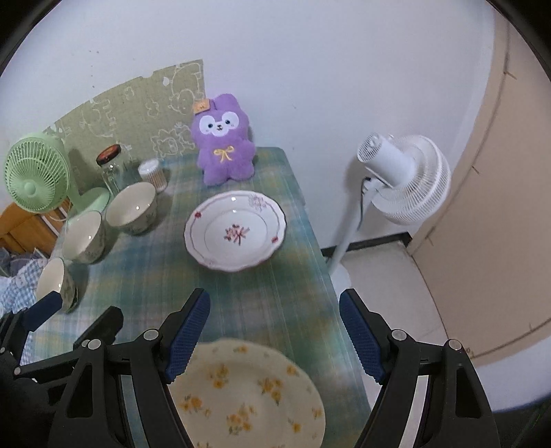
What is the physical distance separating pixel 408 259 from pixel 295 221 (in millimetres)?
1121

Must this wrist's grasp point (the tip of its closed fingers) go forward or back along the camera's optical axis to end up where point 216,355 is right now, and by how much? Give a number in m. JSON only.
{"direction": "forward", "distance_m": 0.091}

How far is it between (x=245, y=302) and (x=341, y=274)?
0.858 metres

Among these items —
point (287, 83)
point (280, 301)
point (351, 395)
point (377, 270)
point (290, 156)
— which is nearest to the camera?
point (351, 395)

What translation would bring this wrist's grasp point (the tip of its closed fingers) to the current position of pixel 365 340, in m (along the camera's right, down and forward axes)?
(0.038, 0.008, -0.053)

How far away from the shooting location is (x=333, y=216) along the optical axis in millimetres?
902

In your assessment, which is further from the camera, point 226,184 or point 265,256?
point 226,184

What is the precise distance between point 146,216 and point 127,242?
94 millimetres

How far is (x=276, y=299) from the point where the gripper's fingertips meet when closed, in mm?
185

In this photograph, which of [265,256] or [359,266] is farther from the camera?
[359,266]

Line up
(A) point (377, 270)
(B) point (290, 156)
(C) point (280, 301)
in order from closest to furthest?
(C) point (280, 301), (B) point (290, 156), (A) point (377, 270)

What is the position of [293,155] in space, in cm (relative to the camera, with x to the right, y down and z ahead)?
(6.2, -24.8, 62.2)

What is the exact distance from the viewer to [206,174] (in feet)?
1.470

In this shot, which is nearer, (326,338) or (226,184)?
(326,338)

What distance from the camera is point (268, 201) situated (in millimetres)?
387

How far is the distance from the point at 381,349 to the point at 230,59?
0.560m

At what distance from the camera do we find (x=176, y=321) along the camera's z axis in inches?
3.19

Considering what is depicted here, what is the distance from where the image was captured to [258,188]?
45.6 cm

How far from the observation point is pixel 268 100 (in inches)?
18.45

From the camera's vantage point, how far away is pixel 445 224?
0.838 metres

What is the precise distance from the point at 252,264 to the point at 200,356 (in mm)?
151

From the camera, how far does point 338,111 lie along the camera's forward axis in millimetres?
518

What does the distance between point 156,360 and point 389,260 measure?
4.358 ft

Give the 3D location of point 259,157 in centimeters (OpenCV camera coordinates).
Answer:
(-3.8, -20.6, 53.2)

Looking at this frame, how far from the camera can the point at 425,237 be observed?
100.7 centimetres

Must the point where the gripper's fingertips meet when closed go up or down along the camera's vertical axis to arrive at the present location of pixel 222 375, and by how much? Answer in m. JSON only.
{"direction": "down", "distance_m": 0.137}

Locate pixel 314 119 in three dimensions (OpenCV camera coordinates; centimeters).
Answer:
(11.4, -33.2, 53.1)
